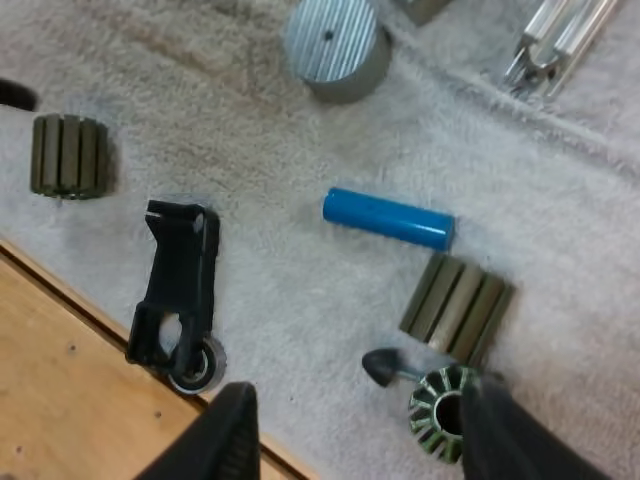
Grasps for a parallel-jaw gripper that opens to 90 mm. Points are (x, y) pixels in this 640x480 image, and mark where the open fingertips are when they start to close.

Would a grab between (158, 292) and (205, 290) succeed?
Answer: No

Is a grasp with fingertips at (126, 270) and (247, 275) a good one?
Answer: Yes

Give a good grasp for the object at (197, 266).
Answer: [[138, 293], [227, 296]]

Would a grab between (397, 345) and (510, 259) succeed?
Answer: Yes

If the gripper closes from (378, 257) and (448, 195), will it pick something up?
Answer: Yes

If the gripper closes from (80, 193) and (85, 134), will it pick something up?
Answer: No

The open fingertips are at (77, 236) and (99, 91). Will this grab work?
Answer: Yes

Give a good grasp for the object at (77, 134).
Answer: [[76, 233], [88, 95]]

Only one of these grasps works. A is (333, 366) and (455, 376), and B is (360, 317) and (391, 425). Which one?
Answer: B

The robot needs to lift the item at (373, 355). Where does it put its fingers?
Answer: [[362, 337], [413, 405]]

